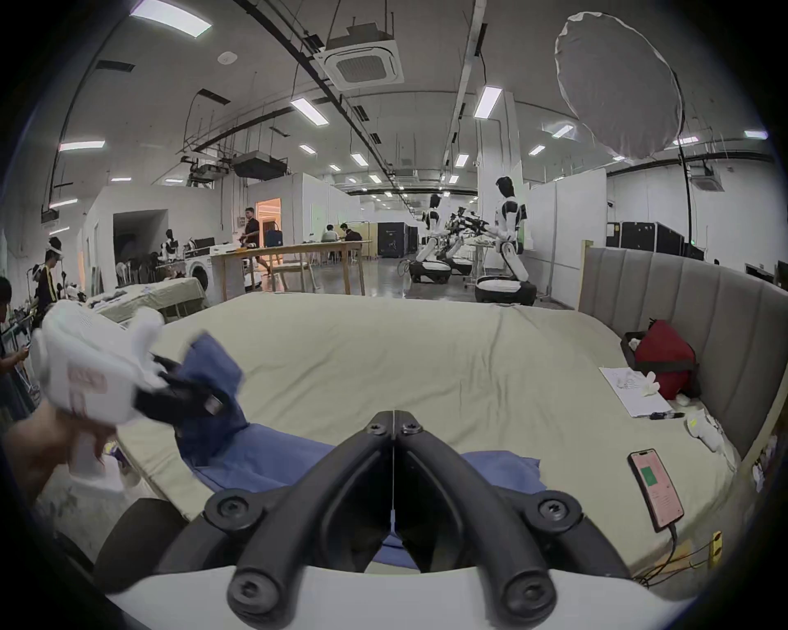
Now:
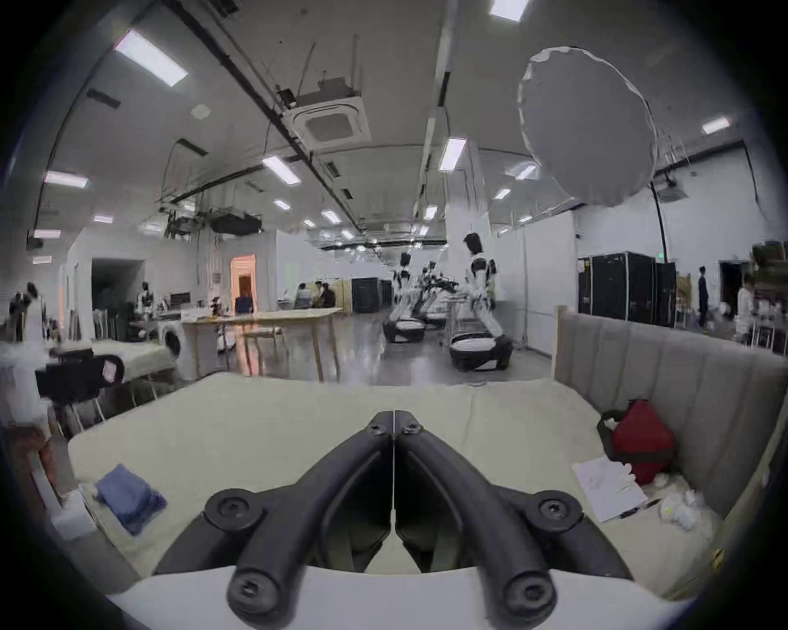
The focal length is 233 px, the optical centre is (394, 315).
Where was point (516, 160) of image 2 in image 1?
[553, 118]
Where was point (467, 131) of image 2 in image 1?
[503, 81]
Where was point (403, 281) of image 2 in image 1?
[432, 222]
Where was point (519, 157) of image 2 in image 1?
[556, 115]
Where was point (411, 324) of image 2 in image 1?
[437, 265]
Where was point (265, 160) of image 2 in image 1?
[293, 102]
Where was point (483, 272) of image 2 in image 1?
[513, 215]
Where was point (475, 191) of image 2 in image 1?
[509, 143]
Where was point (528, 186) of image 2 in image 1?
[563, 145]
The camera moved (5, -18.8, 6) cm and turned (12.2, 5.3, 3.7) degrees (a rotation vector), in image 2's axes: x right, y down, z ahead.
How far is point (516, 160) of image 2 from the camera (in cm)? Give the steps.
Same point in image 1: (553, 118)
Lens distortion: too large to triangulate
Estimated depth: about 563.8 cm
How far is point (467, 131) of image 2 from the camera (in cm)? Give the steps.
Same point in image 1: (503, 81)
Lens distortion: too large to triangulate
Estimated depth: about 456.3 cm
